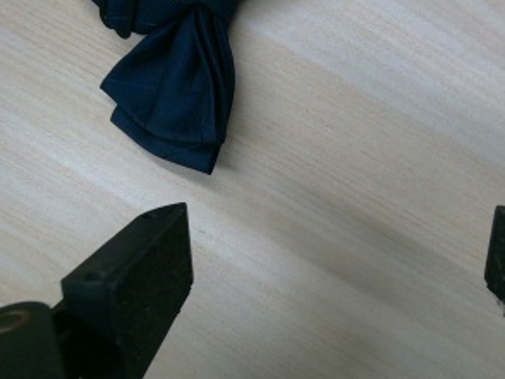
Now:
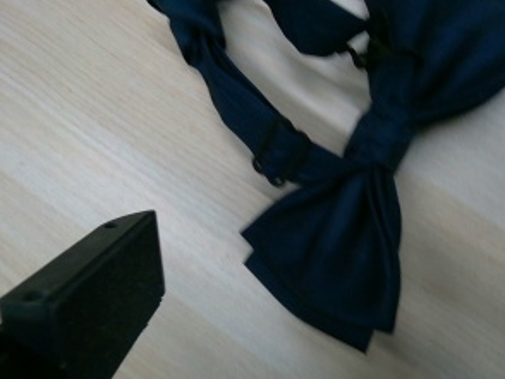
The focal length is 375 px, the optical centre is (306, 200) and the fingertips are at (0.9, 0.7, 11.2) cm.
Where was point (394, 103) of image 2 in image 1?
out of view
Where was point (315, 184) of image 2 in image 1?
[155, 30]
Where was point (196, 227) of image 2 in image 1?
[68, 95]
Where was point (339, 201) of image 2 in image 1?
[176, 47]
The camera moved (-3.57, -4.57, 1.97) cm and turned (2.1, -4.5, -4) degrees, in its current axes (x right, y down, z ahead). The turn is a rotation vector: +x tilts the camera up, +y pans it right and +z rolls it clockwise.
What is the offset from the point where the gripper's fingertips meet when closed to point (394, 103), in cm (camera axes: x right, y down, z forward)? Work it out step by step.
Match in image 1: out of view, so can't triangulate
Depth by eye ≈ 11.8 cm
Right of the camera = (x − centre x) × depth / focal length = (394 − 306) × 11.8 / 375 = 2.8 cm
Down from the camera = (y − centre y) × depth / focal length = (103 − 200) × 11.8 / 375 = -3.1 cm
Offset = (right, down, depth) − fingertips = (2.8, -3.1, 11.8) − (0.9, 0.7, 11.2) = (1.9, -3.8, 0.6) cm
Would the fingertips close on that exact spot? no
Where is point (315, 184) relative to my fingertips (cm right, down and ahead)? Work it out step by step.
Match in image 1: (155, 30)
Lens distortion: small
With the camera's turn undone = (155, 30) rotated by (-2.1, 4.5, 4) degrees = (201, 42)
Shift in y = 42 − 184 = -142 px
Pixels from centre = 42 − 200 = -158 px
Depth = (focal length × move down − pixels from centre × move ahead) / shift = (375 × (-4.57) − (-158) × 1.97) / (-142) = (-1713.75 − (-311.26)) / (-142) = -1402.49 / (-142) = 9.9 cm
Right of the camera = (x − centre x) × depth / focal length = (315 − 306) × 9.9 / 375 = 0.2 cm
Down from the camera = (y − centre y) × depth / focal length = (184 − 200) × 9.9 / 375 = -0.4 cm
Offset = (right, down, depth) − fingertips = (0.2, -0.4, 9.9) − (0.9, 0.7, 11.2) = (-0.7, -1.1, -1.3) cm
Would the fingertips close on that exact spot? maybe
